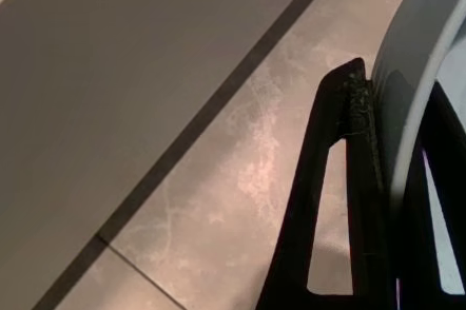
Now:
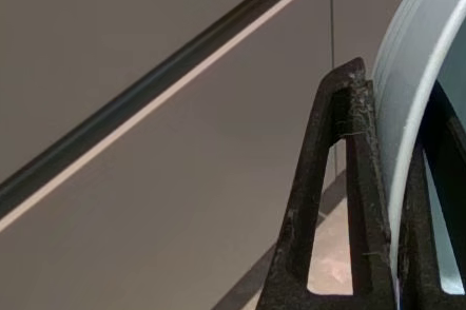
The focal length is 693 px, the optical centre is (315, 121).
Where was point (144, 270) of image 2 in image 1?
[94, 119]
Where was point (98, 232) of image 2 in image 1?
[16, 104]
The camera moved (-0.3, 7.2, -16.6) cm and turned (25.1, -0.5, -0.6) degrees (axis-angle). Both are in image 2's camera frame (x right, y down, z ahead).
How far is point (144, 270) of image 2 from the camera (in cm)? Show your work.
Same point in image 1: (94, 119)
Lens distortion: small
Without the rotation = (94, 119) rotated by (-25.1, 0.5, 0.6) degrees = (77, 440)
Shift in y = 440 - 270 = 170 px
Pixels from centre = 440 - 121 = 319 px
Depth = (focal length * move down - pixels from centre * move ahead) / shift = (693 * 7.2 - 319 * (-16.6)) / 170 = (4989.6 - (-5295.4)) / 170 = 10285 / 170 = 60.5 cm
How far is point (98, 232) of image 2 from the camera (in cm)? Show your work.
Same point in image 1: (16, 104)
Lens distortion: small
Without the rotation = (16, 104) rotated by (-25.1, 0.5, 0.6) degrees = (-5, 421)
Shift in y = 421 - 232 = 189 px
Pixels from centre = 421 - 121 = 300 px
Depth = (focal length * move down - pixels from centre * move ahead) / shift = (693 * 7.2 - 300 * (-16.6)) / 189 = (4989.6 - (-4980)) / 189 = 9969.6 / 189 = 52.7 cm
